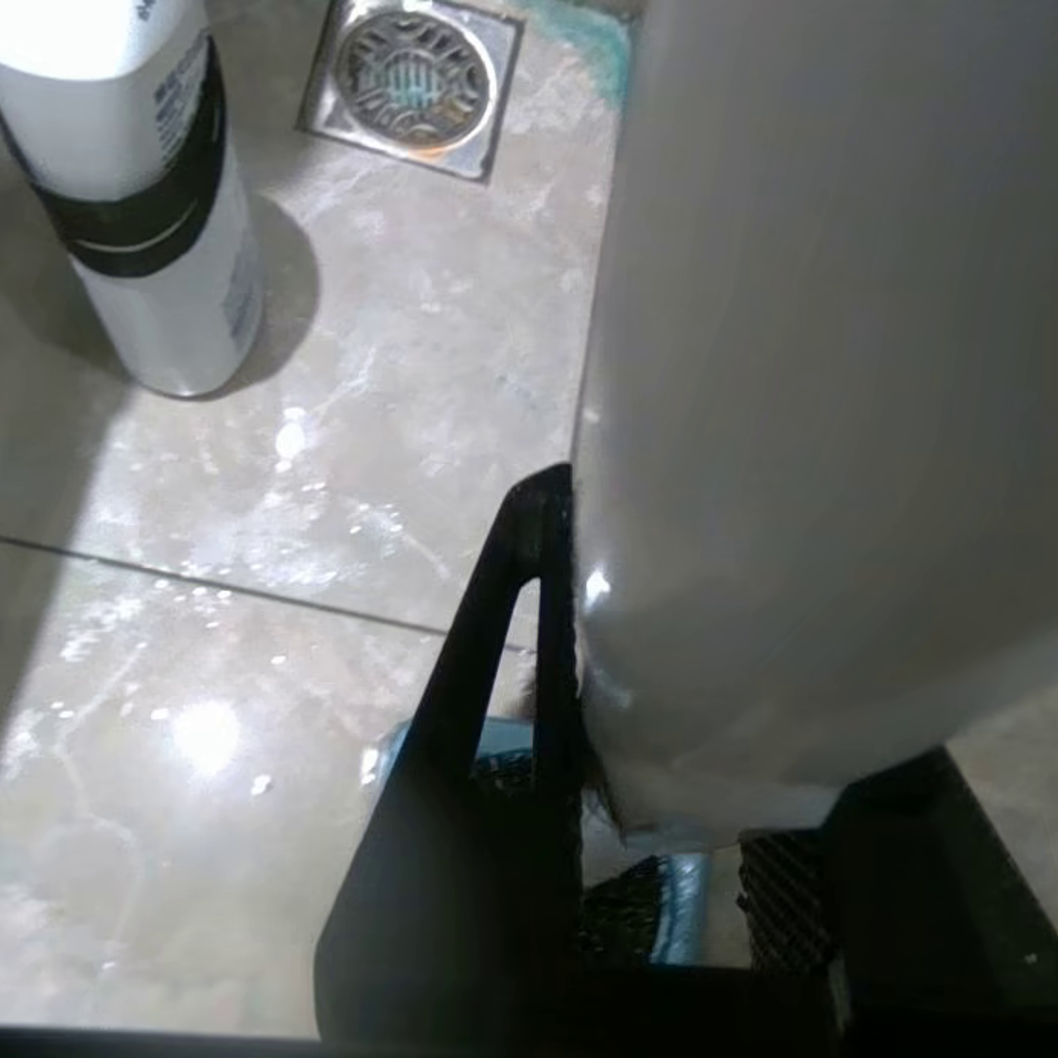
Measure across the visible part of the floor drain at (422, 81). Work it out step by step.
Actual size ≈ 10.0 cm
Edges: (315, 56), (504, 101)
Apparent size = √((504 - 315)² + (101 - 56)²) = 194 px
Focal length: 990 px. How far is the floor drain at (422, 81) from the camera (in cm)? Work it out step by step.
Depth = focal length × actual size / apparent size = 990 × 10.0 / 194 = 51.0 cm
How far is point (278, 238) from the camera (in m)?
0.482
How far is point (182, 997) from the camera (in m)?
0.413
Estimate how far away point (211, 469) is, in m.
0.455
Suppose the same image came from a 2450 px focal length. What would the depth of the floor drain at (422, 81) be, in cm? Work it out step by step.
Depth = focal length × actual size / apparent size = 2450 × 10.0 / 194 = 126.3 cm
